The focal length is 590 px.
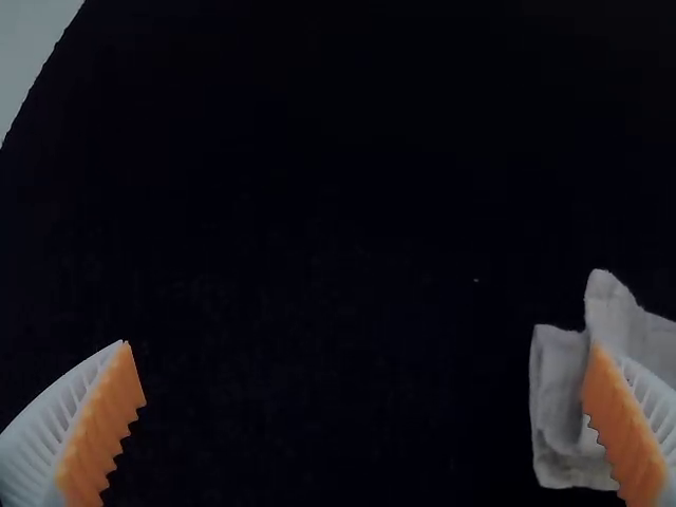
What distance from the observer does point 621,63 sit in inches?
17.38

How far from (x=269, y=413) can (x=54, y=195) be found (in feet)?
0.640

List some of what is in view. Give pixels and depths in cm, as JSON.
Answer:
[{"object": "towel", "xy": [561, 407], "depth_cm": 23.9}]

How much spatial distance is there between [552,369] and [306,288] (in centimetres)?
12.8

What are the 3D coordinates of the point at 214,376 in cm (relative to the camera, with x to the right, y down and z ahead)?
(-7.3, 5.3, 26.3)

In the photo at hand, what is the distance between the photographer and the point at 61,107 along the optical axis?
35.5cm

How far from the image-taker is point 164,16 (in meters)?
0.421

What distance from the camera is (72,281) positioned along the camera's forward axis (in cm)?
28.1

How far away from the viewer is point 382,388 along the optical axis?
268 mm

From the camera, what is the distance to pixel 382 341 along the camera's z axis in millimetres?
281

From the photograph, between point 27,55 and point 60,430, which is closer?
point 60,430

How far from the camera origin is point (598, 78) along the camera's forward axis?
421mm

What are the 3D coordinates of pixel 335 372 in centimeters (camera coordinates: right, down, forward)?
(-1.6, 5.1, 27.0)

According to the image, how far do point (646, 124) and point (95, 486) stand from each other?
0.435m

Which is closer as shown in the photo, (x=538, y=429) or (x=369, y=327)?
(x=538, y=429)

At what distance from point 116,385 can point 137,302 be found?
178 millimetres

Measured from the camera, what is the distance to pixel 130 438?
241mm

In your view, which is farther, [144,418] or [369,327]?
[369,327]
